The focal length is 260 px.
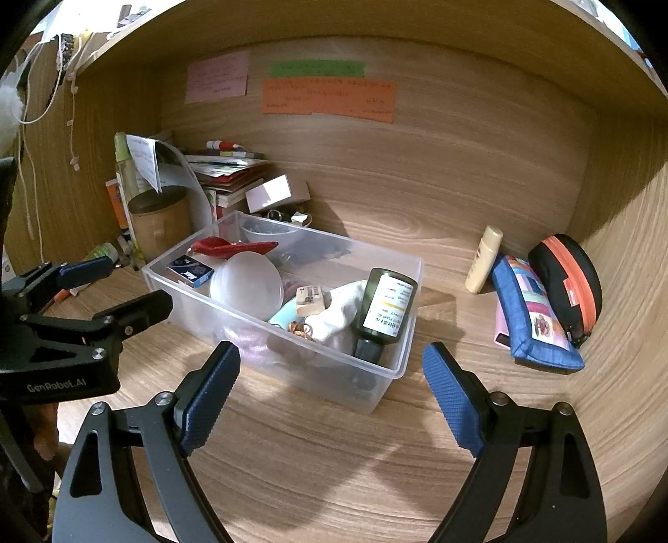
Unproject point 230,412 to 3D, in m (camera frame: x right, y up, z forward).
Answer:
(-0.082, -0.111, 0.180)

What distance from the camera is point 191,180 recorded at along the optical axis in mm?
287

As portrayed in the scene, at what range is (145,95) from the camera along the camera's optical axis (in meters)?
0.300

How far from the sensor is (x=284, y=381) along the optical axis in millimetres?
211

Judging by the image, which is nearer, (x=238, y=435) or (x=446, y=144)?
(x=238, y=435)

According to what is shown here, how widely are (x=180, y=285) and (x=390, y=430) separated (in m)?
0.212

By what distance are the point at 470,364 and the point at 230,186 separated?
14.15 inches

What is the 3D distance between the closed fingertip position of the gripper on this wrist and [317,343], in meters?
0.048

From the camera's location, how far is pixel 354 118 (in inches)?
11.91

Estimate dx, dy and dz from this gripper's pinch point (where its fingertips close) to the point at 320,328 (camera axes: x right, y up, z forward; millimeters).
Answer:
(-8, 1, 54)

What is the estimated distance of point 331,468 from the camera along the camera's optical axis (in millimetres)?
151

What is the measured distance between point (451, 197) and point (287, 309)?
0.270 meters

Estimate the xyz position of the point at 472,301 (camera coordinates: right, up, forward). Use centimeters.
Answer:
(20.0, -3.3, 32.0)

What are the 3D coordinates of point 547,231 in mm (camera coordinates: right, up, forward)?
(331, 72, 283)

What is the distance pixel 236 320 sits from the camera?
180mm

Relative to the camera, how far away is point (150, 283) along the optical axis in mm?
211

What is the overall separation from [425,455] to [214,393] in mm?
173

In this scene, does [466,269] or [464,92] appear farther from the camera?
[466,269]

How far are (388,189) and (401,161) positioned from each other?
0.045 metres

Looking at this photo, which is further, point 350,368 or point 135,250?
point 135,250

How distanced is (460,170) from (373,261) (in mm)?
181

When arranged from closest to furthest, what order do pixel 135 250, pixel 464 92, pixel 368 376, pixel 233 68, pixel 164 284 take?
pixel 368 376 → pixel 164 284 → pixel 464 92 → pixel 233 68 → pixel 135 250

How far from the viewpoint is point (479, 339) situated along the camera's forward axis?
0.263 metres

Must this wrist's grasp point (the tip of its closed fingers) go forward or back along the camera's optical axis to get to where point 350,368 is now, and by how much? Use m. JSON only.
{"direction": "forward", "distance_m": 0.027}

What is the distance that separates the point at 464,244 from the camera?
1.148 ft

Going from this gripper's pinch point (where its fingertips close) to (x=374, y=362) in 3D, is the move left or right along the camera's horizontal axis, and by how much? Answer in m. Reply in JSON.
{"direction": "right", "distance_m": 0.033}

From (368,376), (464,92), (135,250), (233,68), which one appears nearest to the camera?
(368,376)
